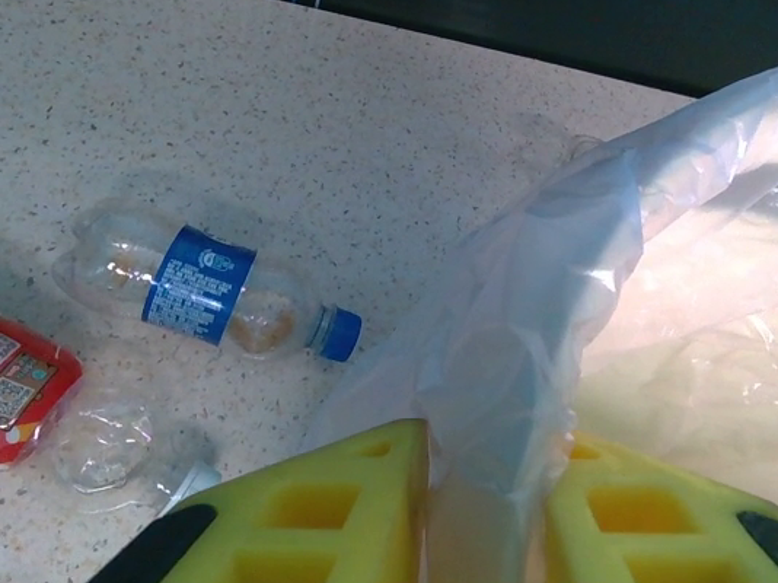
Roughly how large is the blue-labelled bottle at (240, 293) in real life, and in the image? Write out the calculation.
Real size ~ 15.2 cm
Endpoints: (78, 245), (359, 329)
Apparent size = sqrt((359 - 78)**2 + (329 - 245)**2) = 293 px
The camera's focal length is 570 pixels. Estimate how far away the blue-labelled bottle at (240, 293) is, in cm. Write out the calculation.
Depth = focal length * real size / apparent size = 570 * 15.2 / 293 = 29.6 cm
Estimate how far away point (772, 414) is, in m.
0.254
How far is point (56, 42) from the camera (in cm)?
36.7
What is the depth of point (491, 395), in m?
0.080
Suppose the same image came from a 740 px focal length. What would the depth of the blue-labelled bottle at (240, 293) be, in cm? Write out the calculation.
Depth = focal length * real size / apparent size = 740 * 15.2 / 293 = 38.4 cm
